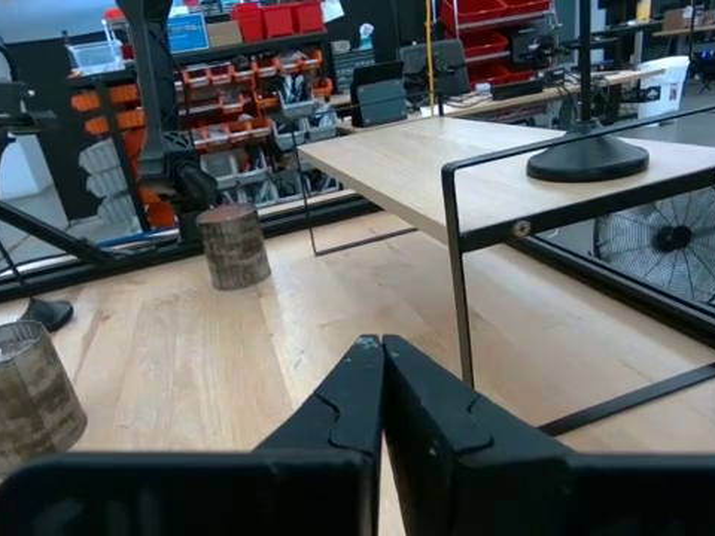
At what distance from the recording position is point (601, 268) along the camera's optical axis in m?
0.470

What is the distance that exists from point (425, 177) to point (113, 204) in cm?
281.3

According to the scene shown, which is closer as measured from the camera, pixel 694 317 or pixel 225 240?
pixel 694 317

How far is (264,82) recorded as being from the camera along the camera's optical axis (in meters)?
2.235

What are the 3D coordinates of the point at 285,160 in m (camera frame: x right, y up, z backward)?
(-0.366, 0.543, -2.392)

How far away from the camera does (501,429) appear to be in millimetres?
62

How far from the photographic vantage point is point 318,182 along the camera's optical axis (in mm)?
2409

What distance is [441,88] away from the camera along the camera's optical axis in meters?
3.086

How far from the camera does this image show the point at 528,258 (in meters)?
0.556

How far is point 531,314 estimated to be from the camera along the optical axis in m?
0.443

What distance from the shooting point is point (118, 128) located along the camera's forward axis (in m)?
2.476

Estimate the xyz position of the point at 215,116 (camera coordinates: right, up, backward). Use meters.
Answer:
(-0.691, 0.732, -2.279)

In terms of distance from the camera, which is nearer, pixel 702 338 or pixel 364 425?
pixel 364 425

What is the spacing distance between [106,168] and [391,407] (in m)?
2.950

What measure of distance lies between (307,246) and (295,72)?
1.789 m

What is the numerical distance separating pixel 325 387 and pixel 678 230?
2.015m

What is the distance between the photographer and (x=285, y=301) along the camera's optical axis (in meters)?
0.541

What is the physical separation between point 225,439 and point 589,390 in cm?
26.0

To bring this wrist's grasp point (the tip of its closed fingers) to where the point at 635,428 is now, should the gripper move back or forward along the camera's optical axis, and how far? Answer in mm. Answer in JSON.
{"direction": "forward", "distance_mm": 194}

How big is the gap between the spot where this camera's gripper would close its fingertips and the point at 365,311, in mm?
384

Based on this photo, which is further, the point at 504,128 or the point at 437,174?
the point at 504,128

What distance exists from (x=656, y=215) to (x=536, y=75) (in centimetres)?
139.6

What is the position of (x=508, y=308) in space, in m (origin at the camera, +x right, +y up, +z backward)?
(0.141, -0.038, -0.457)

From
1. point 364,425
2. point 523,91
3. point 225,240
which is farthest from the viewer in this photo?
point 523,91

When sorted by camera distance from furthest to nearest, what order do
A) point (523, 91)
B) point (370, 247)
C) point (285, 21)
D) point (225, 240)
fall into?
point (523, 91) → point (285, 21) → point (370, 247) → point (225, 240)

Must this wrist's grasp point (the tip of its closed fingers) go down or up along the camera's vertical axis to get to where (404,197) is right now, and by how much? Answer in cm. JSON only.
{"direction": "up", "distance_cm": 6.6}

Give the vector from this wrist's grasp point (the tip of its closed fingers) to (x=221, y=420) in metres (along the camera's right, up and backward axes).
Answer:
(-0.110, -0.099, -0.254)
